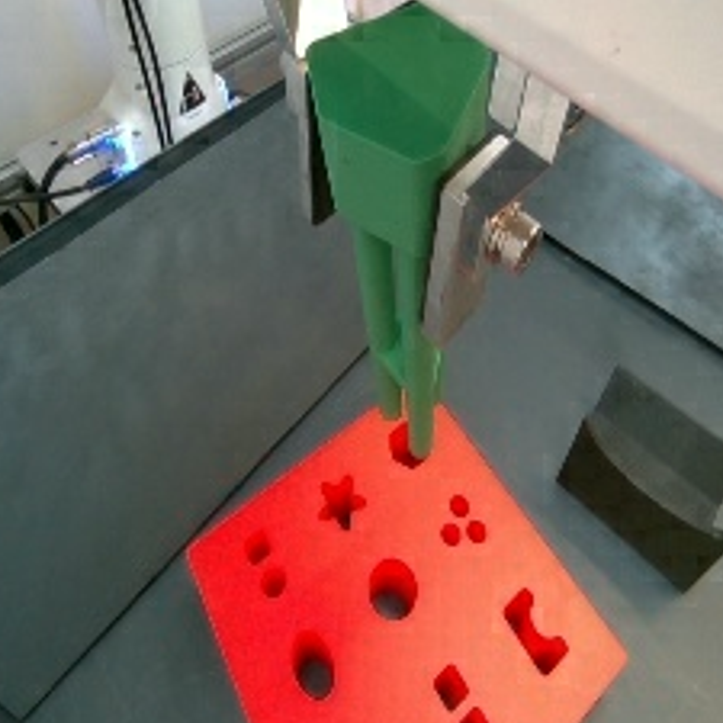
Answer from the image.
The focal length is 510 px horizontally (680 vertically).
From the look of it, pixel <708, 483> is 45.6 centimeters from the camera.
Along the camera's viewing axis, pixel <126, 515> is 40.5 centimeters out.
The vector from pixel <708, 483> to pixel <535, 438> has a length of 15.1 centimeters.
